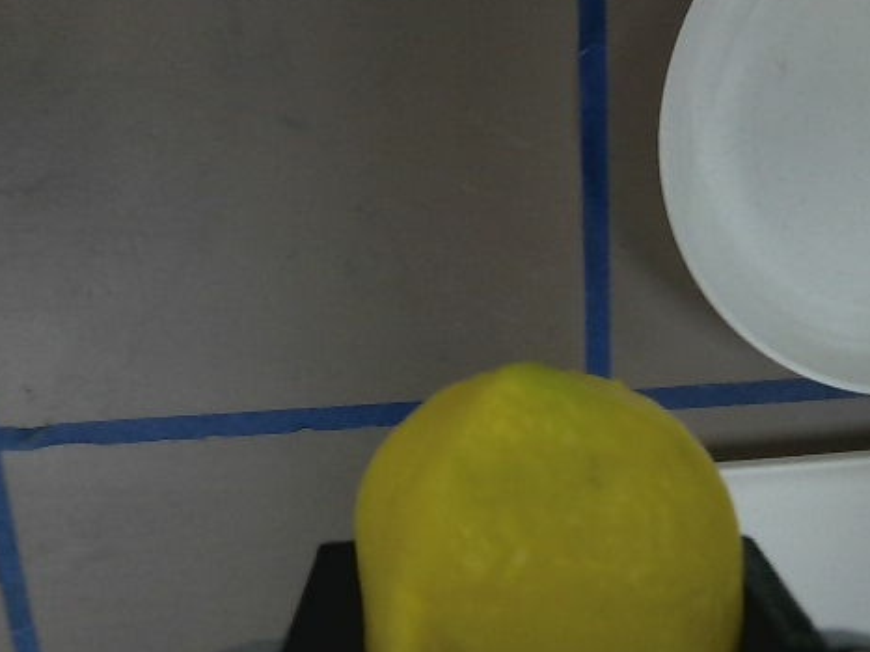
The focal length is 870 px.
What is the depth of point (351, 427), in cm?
34.1
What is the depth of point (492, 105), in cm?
31.1
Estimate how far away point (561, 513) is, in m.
0.126
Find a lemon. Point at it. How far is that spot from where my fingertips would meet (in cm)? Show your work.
Where the fingertips would meet: pixel (533, 582), depth ~ 16.0 cm
Lemon: pixel (550, 554), depth ~ 12.3 cm
Forward = object depth - fingertip depth = 12.3 - 16.0 = -3.7 cm
Right of the fingertips ~ 0.0 cm
Down from the fingertips ~ -1.7 cm
Straight-line distance = sqrt(forward**2 + right**2 + down**2) = sqrt((-3.7)**2 + 0.0**2 + (-1.7)**2) = 4.1 cm
